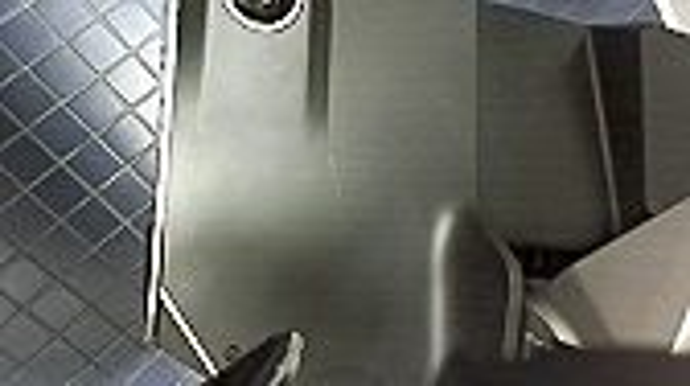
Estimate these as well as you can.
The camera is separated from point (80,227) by 47 centimetres.
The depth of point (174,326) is 22 centimetres.
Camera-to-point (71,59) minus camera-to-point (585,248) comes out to 10 centimetres.
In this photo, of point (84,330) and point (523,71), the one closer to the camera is point (523,71).
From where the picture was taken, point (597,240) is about 36 centimetres away.
